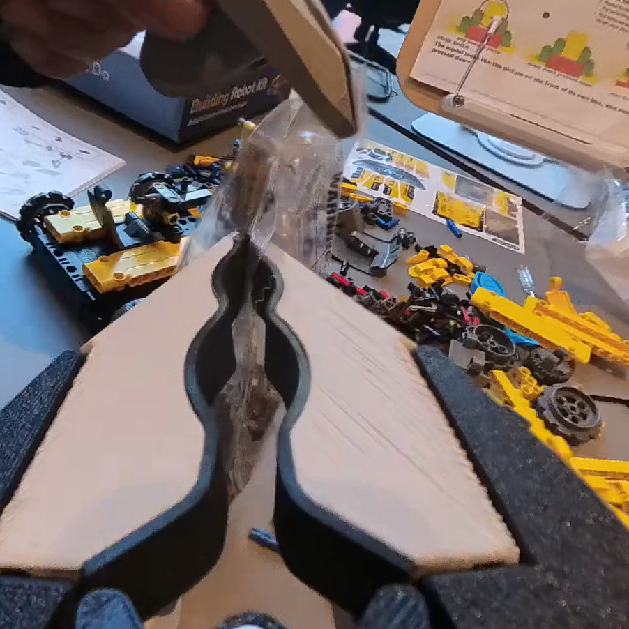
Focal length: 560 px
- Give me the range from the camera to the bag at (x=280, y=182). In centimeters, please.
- 15.3 cm
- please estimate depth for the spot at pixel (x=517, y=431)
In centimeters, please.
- 8.6 cm
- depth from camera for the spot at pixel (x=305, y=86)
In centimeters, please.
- 18.1 cm
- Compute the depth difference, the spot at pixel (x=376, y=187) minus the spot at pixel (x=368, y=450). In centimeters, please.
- 48.6 cm
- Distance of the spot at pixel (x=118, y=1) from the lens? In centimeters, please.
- 17.1 cm
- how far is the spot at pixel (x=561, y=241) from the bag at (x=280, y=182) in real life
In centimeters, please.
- 50.9 cm
